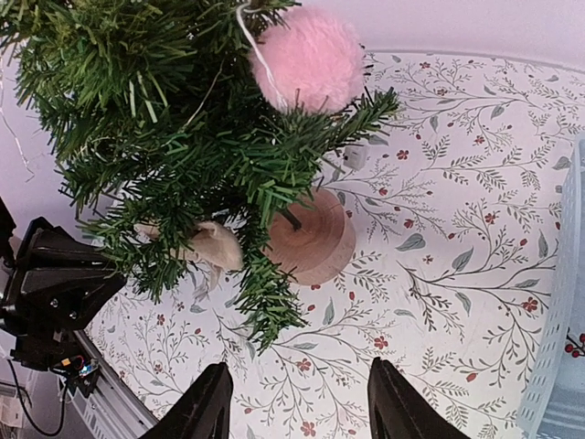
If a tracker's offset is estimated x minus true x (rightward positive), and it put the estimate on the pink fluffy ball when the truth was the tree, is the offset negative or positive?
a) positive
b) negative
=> a) positive
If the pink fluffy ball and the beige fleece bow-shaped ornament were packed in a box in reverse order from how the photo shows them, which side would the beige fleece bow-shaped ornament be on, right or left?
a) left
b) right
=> b) right
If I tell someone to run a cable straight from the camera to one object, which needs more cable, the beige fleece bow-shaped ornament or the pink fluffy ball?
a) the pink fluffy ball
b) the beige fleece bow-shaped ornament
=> b) the beige fleece bow-shaped ornament
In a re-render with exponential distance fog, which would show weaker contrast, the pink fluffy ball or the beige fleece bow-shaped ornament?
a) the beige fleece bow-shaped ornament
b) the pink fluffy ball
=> a) the beige fleece bow-shaped ornament
